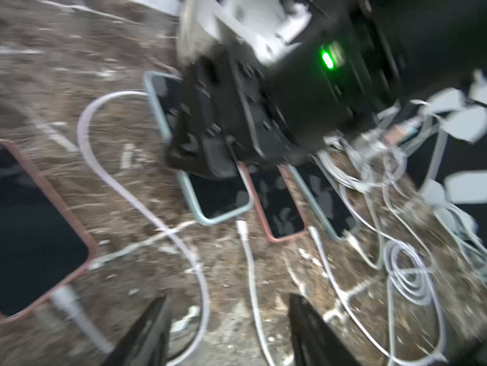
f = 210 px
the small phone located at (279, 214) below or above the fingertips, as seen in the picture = Above.
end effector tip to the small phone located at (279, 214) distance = 0.23m.
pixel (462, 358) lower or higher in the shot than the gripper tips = Lower.
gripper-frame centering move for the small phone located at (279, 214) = Right 0.07m, down 0.09m.
